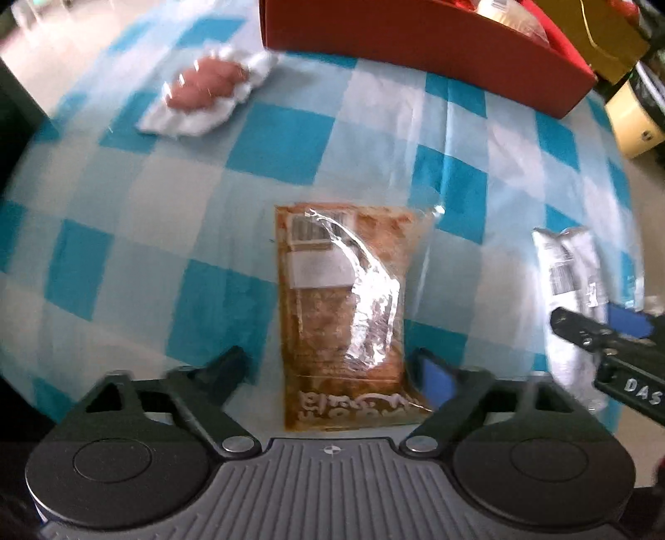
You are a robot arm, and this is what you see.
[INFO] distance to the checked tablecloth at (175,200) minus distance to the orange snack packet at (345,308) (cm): 2.1
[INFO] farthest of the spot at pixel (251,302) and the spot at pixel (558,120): spot at pixel (558,120)
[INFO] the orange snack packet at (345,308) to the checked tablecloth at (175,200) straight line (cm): 11.6
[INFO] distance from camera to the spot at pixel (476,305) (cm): 16.7
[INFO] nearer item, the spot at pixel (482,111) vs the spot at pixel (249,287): spot at pixel (249,287)
